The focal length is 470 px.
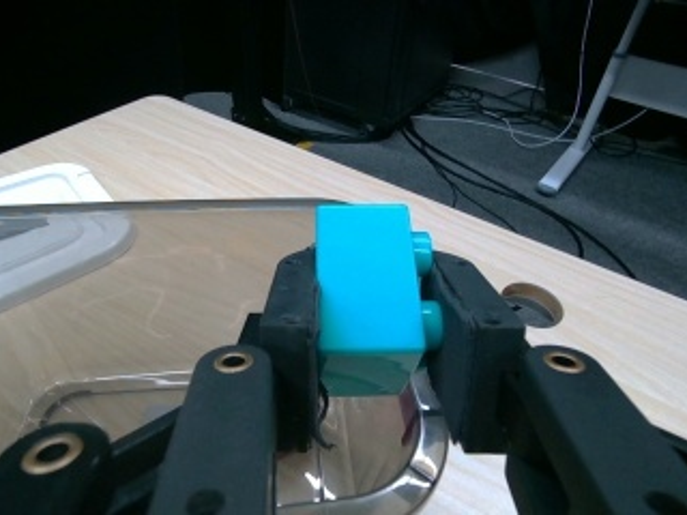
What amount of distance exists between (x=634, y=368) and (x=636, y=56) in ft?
5.635

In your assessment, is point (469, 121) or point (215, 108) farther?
point (469, 121)

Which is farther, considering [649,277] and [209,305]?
[649,277]

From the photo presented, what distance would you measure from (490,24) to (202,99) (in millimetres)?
1337

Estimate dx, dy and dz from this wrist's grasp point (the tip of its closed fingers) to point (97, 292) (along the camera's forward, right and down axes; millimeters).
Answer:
(153, -149, 12)

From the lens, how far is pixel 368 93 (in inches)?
70.09

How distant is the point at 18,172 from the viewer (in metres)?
0.473

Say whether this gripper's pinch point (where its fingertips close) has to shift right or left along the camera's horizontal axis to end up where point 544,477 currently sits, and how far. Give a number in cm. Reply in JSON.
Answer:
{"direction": "right", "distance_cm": 2.3}

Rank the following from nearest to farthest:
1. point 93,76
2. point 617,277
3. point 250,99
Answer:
point 617,277, point 93,76, point 250,99

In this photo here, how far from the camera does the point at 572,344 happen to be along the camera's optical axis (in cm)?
35.7

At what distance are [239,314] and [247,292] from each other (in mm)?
19

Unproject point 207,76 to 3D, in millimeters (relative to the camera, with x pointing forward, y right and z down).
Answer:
(1755, -520, -691)

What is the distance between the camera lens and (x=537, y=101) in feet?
7.082

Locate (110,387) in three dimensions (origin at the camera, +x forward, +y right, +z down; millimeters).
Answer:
(299, -152, 85)

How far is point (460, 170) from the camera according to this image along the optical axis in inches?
68.59

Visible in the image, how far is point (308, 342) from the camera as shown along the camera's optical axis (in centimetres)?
7.3

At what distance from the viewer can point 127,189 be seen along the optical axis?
468mm

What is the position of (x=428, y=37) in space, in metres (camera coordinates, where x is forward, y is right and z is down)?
(1.870, 0.339, -0.881)

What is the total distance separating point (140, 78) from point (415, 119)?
1139mm

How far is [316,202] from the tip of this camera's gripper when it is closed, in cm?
14.5

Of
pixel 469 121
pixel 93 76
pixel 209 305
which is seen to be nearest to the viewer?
pixel 209 305

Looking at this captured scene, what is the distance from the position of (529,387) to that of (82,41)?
1401 millimetres

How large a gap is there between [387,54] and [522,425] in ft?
5.791

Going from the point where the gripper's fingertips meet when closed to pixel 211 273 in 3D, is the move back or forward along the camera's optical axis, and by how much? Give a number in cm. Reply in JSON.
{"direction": "forward", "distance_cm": 15.7}

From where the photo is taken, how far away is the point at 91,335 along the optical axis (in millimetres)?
285

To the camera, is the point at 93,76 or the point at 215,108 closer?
the point at 93,76

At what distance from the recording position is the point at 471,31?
7.150 feet
